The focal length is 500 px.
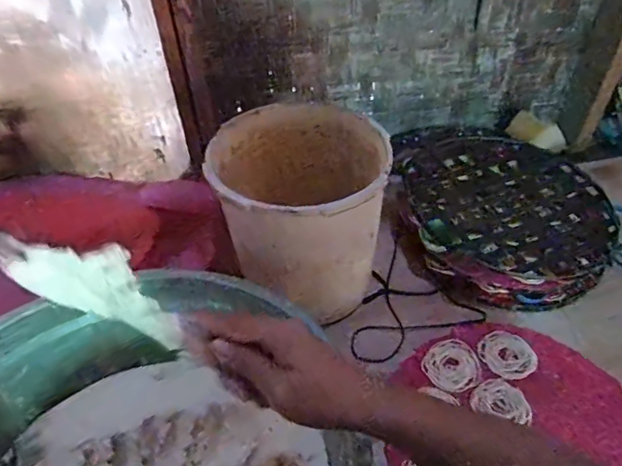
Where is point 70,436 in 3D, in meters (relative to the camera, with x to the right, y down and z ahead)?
(-0.283, 0.243, 0.638)

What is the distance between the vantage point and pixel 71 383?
0.62m

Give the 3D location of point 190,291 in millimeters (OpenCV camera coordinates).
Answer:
(-137, 68, 604)

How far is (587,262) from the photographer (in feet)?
2.46

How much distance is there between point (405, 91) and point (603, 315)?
0.61 metres

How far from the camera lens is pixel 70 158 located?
0.98 meters

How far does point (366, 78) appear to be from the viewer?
1039 millimetres

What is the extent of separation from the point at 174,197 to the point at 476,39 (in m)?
0.69

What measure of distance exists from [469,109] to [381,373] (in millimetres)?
714

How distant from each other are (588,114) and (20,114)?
1.17 meters

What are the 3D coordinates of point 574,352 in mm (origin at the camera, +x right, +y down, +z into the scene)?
(382, 174, 685)

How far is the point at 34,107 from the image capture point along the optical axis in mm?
918

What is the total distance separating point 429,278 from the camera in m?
0.80

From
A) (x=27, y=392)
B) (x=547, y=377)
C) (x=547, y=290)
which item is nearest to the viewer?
(x=27, y=392)

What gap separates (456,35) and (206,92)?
515 mm

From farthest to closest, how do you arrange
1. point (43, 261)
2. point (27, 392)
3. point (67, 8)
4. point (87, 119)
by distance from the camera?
point (87, 119) > point (67, 8) > point (27, 392) > point (43, 261)

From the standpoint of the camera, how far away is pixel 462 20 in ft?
3.23

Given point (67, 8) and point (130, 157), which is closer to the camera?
point (67, 8)

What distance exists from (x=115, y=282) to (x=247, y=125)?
432 millimetres

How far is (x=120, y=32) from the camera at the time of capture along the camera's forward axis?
2.780 ft

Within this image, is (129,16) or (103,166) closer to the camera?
(129,16)

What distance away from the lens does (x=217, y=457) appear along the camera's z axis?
1.954ft

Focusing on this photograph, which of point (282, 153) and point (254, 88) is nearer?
point (282, 153)
